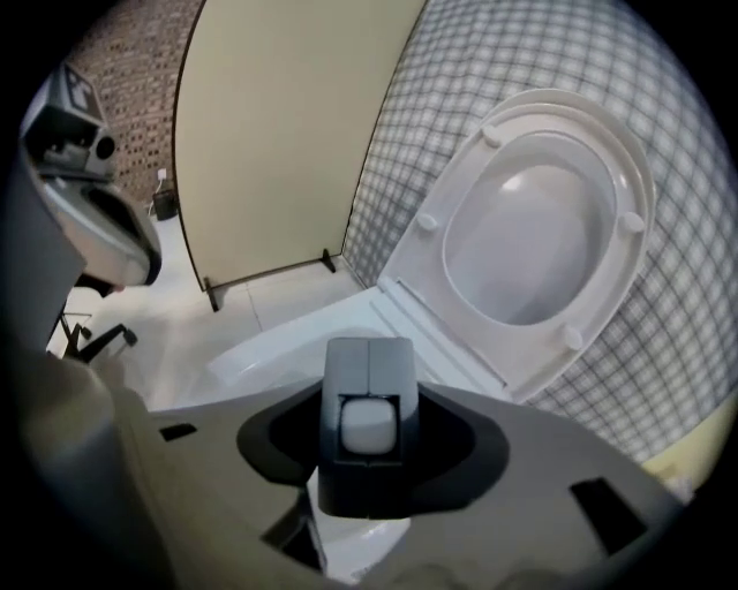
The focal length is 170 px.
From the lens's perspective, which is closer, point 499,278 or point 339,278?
point 499,278

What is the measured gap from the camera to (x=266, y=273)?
0.92 metres

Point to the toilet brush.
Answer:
(166, 205)

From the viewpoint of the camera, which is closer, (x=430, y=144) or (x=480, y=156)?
(x=480, y=156)

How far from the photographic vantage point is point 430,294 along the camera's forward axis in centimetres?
32.9

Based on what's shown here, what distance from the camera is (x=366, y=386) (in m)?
0.08

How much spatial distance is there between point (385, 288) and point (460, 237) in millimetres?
188

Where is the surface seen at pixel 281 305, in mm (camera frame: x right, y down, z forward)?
(-431, 70, 799)

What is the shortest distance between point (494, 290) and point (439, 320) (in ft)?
0.39

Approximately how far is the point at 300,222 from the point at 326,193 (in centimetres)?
21.8

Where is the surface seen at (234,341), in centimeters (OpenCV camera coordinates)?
(-55.0, 20.4, 59.0)

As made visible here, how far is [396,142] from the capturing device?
0.64 m

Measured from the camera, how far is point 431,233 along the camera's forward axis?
0.30 metres

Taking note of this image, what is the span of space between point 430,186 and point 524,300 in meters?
0.51

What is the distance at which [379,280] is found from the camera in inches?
15.61

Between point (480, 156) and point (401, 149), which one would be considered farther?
point (401, 149)

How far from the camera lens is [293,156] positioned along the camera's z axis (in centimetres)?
62.5

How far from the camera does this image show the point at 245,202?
2.038 feet
